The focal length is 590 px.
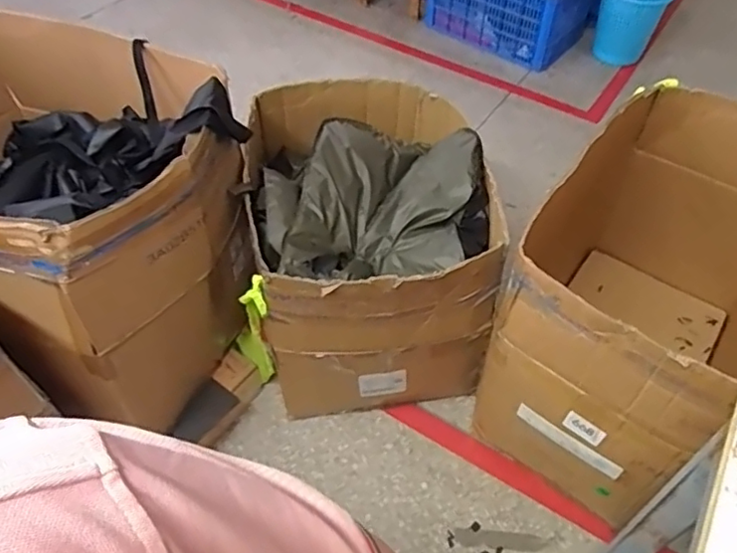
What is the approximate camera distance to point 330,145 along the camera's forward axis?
120.1 centimetres

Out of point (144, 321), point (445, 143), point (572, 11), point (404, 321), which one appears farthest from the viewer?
point (572, 11)

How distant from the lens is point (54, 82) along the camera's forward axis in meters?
1.218

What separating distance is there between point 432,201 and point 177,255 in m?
0.470

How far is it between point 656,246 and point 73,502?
154.0 cm

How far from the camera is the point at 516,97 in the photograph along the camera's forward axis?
2.145 meters

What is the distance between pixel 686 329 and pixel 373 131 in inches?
37.06

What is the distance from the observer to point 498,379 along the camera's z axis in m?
1.107

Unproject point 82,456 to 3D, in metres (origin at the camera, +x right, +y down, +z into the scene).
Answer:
(-0.089, 0.056, 0.189)

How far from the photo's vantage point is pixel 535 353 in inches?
39.49

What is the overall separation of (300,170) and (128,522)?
3.387ft

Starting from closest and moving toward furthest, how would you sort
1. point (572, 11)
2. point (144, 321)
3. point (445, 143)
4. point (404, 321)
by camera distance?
point (144, 321), point (404, 321), point (445, 143), point (572, 11)

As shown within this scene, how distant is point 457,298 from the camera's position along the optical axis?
1.065 m

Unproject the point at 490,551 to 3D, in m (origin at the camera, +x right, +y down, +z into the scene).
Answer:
(0.248, 0.555, 1.178)

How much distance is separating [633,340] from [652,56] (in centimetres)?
186.3

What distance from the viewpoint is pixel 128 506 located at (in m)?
0.188

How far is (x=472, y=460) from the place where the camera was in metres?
1.295

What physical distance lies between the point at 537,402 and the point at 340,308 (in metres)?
0.401

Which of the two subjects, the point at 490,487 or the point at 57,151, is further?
the point at 490,487

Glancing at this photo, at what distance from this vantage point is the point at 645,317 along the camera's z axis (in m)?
1.524

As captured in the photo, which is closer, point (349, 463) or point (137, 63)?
point (137, 63)

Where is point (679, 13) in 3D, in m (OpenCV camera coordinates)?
(1.329, -1.123, 2.443)

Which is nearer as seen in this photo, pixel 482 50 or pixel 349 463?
pixel 349 463
